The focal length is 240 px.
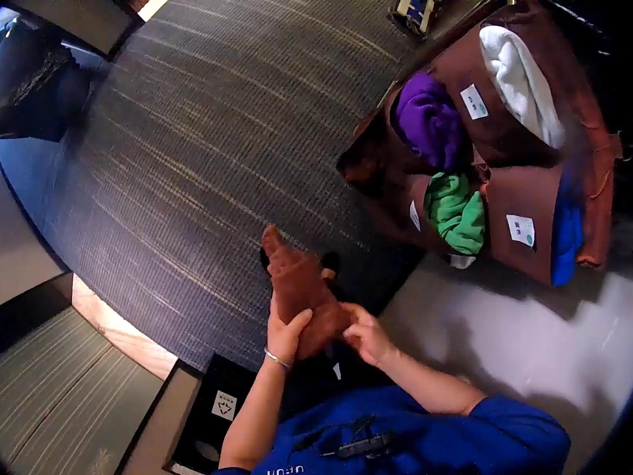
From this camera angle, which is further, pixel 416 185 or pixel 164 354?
pixel 164 354

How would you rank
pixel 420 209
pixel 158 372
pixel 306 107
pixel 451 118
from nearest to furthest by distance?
pixel 451 118 < pixel 420 209 < pixel 306 107 < pixel 158 372

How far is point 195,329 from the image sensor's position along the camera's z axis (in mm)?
1075

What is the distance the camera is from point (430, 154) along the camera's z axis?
330mm

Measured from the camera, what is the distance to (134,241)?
96.3 centimetres

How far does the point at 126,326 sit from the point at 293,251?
1334 millimetres

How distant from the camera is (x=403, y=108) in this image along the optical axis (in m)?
0.329

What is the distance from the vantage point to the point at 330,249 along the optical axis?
3.529 feet

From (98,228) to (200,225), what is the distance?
0.670m

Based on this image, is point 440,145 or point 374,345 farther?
point 374,345

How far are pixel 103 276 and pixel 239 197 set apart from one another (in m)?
0.961

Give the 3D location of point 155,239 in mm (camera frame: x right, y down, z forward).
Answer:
(-764, 9, 974)

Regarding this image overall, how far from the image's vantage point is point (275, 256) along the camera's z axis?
0.401 m

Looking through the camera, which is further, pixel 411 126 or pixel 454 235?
pixel 454 235

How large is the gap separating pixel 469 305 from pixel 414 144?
1.698ft

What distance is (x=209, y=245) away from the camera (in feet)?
3.355

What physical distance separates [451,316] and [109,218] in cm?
157.0

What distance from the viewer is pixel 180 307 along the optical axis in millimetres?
1050

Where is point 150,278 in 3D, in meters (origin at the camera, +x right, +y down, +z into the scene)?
(-0.834, 0.212, 1.013)

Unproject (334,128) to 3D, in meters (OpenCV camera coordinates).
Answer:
(0.083, -0.466, 0.973)

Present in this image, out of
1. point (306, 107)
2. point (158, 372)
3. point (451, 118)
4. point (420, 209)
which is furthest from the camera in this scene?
point (158, 372)

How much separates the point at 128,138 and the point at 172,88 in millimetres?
338

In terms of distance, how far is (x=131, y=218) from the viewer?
93.6 cm
